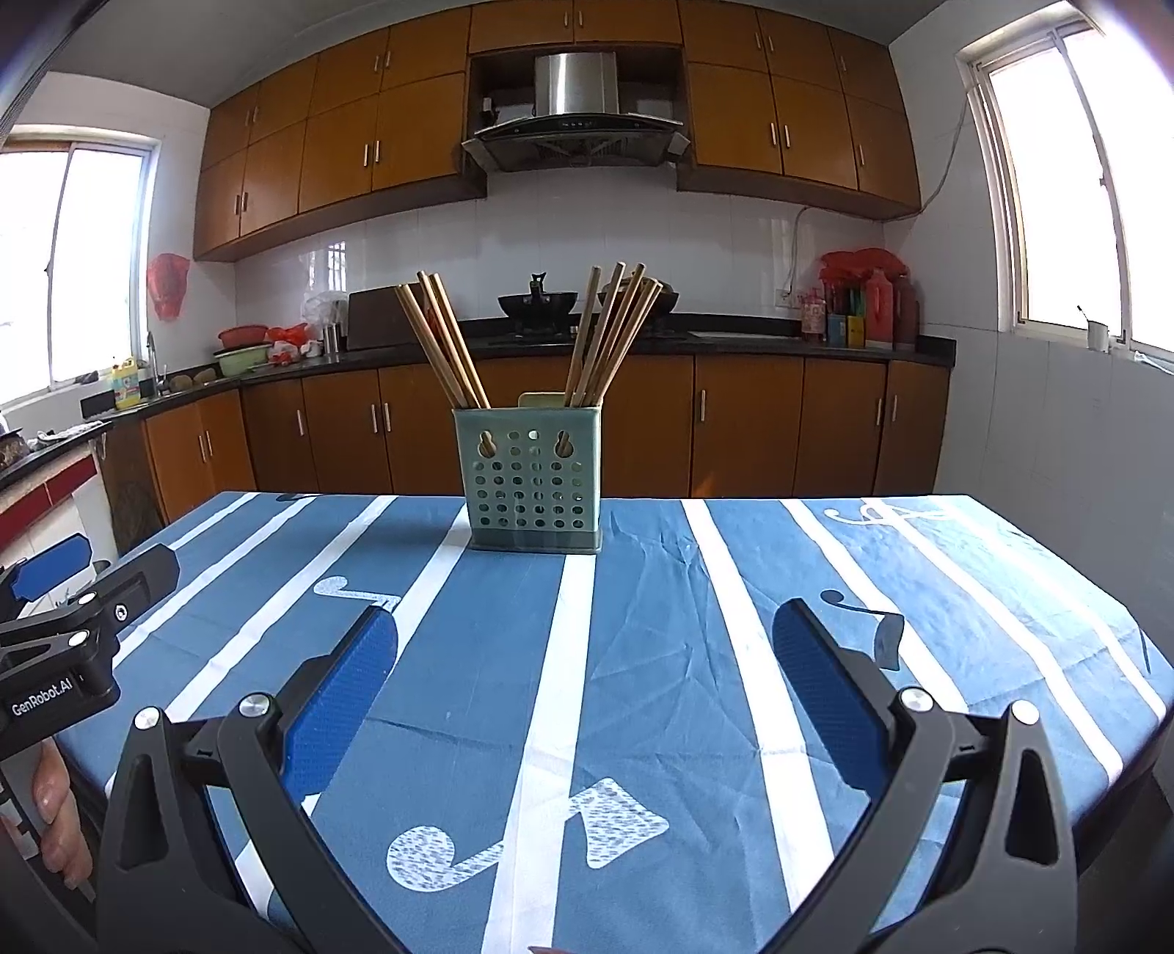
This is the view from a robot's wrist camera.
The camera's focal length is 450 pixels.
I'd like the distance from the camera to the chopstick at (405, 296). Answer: ~31.1 cm.
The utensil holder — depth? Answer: ~40.9 cm.
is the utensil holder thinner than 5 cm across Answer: No.
